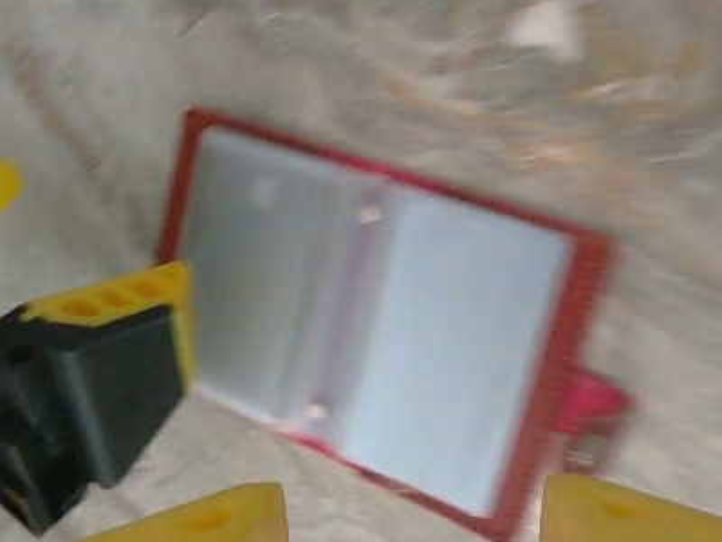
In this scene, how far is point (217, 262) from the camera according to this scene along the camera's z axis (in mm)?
268

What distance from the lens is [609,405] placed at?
0.21 meters

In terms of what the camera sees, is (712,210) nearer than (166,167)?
Yes

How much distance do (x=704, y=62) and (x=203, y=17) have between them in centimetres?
17.3

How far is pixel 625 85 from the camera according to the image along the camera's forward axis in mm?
197

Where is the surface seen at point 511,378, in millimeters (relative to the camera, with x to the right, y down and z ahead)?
(47, 34, 220)

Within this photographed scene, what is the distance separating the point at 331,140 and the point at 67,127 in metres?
0.12

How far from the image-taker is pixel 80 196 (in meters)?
0.29

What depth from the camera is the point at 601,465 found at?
0.696 feet

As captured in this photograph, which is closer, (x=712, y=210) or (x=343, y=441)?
(x=712, y=210)

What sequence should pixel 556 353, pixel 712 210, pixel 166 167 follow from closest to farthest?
pixel 712 210
pixel 556 353
pixel 166 167

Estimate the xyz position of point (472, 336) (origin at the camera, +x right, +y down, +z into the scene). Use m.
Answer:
(0.036, 0.021, 0.224)

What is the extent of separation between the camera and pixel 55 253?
1.003 ft

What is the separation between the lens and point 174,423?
0.29 m

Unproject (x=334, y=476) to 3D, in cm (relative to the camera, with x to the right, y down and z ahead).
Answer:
(-0.9, 7.3, 25.6)

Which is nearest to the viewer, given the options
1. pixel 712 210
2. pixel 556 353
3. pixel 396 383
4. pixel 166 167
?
pixel 712 210

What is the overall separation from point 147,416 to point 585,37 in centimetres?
17.2

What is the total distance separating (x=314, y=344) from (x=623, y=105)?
0.13 m

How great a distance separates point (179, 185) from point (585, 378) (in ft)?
0.54

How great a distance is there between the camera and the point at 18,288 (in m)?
0.32

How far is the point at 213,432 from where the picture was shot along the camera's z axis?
27.8 cm

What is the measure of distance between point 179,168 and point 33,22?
0.10m
